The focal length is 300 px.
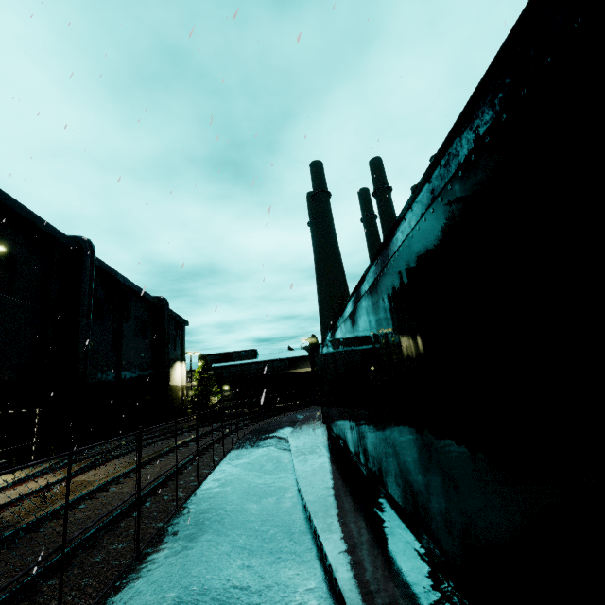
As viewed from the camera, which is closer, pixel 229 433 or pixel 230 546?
pixel 230 546

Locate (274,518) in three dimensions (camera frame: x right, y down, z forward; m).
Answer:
(-0.66, 5.14, 7.20)

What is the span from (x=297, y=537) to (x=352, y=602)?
3.04 meters

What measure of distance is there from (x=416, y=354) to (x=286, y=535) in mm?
5933

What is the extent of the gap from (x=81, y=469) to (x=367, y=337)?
14928mm

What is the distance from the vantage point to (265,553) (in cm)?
570

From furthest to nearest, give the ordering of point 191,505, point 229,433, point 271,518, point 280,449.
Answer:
point 229,433, point 280,449, point 191,505, point 271,518

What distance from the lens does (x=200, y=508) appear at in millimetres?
7578

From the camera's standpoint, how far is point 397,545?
14.9 feet

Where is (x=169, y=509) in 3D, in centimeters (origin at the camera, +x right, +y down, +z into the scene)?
(-331, 515, 754)

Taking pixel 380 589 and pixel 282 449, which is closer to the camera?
pixel 380 589

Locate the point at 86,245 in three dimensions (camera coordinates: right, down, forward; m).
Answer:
(-17.46, -4.62, 24.45)

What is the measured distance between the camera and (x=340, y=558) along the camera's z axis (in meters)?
4.41

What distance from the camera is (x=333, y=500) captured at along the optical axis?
6.58 meters

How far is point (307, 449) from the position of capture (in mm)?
12125

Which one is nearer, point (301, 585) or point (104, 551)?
point (301, 585)

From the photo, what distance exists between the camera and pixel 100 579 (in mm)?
4777

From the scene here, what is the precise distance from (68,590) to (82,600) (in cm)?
42

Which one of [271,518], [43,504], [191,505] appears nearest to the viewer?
[271,518]

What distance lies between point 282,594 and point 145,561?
2589mm

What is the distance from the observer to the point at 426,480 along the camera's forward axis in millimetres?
2615

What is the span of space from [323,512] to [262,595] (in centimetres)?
180

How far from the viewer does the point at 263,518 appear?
7273 millimetres
